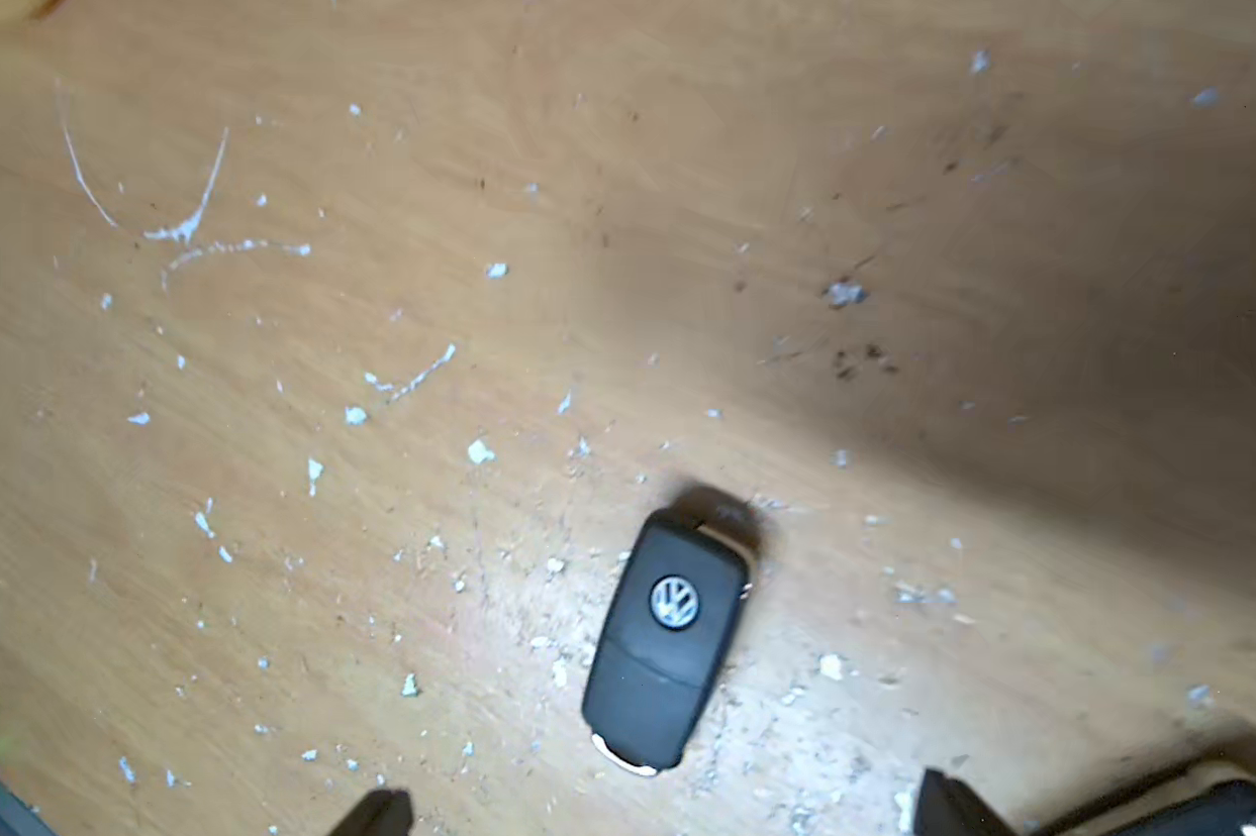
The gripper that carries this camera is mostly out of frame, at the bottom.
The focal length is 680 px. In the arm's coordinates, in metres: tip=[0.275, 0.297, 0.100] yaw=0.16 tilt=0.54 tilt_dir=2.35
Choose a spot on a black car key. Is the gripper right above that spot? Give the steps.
Black car key: pixel (685, 578)
Where the gripper would land: (767, 625)
Gap right in the picture ~ -0.018 m
Gap up in the picture ~ 0.014 m
Picture right, in the arm's axes = (cos(yaw), sin(yaw)) = (cos(0.16), sin(0.16)) = (0.987, 0.159)
Picture up, in the arm's axes = (-sin(yaw), cos(yaw)) = (-0.159, 0.987)
Move = gap right * picture right + gap up * picture up = -0.018 * (0.987, 0.159) + 0.014 * (-0.159, 0.987) = (-0.020, 0.011) m
Target = tip + move = (0.275, 0.297) + (-0.020, 0.011) = (0.255, 0.308) m
Length of the move = sqrt((-0.020)**2 + 0.011**2) = 0.023 m
Lined up (within 0.02 m)? 0.023 >= 0.02, so no
